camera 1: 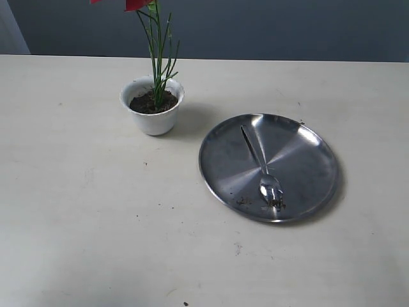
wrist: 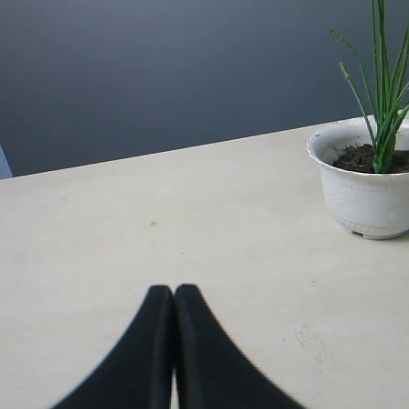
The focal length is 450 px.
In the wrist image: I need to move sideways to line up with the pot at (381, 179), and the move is 19 centimetres right.
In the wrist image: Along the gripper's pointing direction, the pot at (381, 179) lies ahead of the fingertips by 29 centimetres.
